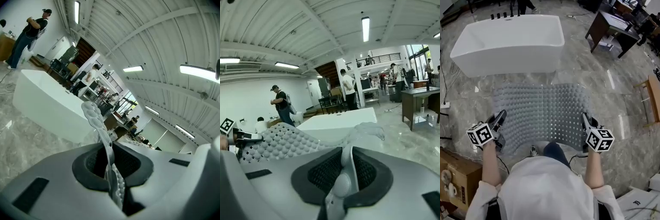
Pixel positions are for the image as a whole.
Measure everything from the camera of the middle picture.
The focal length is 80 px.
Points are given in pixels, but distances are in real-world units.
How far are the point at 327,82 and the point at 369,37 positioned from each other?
9.949 feet

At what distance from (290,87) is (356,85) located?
3532 millimetres

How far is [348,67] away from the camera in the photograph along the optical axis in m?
5.16

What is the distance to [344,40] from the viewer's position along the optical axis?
7.781 feet

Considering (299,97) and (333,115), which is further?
(299,97)

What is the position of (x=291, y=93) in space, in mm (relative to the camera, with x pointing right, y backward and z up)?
(-2169, -4335, 877)

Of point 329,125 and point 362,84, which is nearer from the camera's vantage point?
point 329,125

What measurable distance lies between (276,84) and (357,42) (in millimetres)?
4094

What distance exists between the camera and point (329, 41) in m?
2.32

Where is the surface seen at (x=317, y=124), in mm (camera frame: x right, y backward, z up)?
(-225, -1437, -251)

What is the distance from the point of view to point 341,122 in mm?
1210

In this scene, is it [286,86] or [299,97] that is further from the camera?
[299,97]

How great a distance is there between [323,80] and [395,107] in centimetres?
376.0

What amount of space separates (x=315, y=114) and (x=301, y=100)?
1376mm

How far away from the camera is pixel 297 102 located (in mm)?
4756

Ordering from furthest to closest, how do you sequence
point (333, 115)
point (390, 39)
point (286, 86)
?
point (286, 86) > point (390, 39) > point (333, 115)

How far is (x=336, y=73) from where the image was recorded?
4.72 m

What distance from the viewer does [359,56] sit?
4394 mm

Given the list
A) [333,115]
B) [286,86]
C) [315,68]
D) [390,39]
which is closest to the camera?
[333,115]

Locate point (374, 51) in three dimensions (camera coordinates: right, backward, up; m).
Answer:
(2.647, -3.789, 3.643)

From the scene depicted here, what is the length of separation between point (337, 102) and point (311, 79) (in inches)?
111.18

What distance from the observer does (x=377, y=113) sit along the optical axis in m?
2.42

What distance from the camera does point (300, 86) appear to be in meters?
4.96
